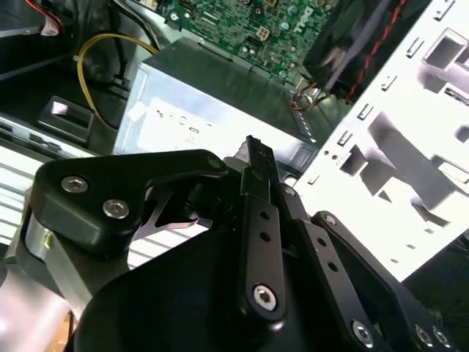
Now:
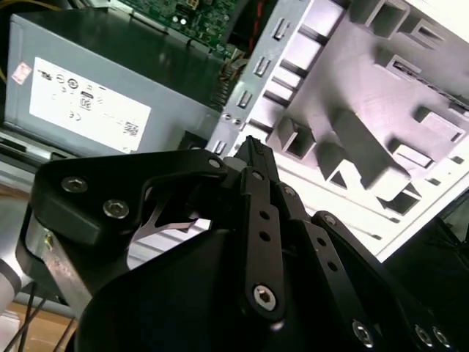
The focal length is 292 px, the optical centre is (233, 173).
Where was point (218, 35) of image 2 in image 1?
[282, 63]
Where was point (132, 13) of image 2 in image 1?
[200, 42]
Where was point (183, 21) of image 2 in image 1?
[252, 51]
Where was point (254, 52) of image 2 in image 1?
[360, 99]
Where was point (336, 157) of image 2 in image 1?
[382, 174]
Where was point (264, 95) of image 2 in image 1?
hidden
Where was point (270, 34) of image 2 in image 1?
[377, 85]
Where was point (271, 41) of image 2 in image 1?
[377, 91]
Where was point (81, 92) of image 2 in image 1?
[189, 128]
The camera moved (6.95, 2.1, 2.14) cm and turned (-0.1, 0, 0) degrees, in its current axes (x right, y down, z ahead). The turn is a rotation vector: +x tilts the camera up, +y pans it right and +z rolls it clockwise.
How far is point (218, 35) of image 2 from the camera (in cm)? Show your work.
Same point in image 1: (282, 63)
Lens distortion: small
With the camera's turn undone = (282, 63) rotated by (0.1, 0, 0) degrees = (282, 62)
Disparity in x = 282 − 218 = 64 px
Pixels from centre = 282 − 233 = 49 px
Depth = (focal length × move right − pixels from centre × move ahead) / disparity = (292 × 6.95 − 49 × 2.14) / 64 = (2029.4 − 104.86) / 64 = 1924.54 / 64 = 30.1 cm
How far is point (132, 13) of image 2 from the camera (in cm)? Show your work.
Same point in image 1: (200, 42)
Lens distortion: small
With the camera's turn undone = (200, 42) rotated by (0.1, 0, 0) degrees = (200, 41)
Disparity in x = 200 − 132 = 68 px
Pixels from centre = 200 − 233 = -33 px
Depth = (focal length × move right − pixels from centre × move ahead) / disparity = (292 × 6.95 − (-33) × 2.14) / 68 = (2029.4 − (-70.62)) / 68 = 2100.02 / 68 = 30.9 cm
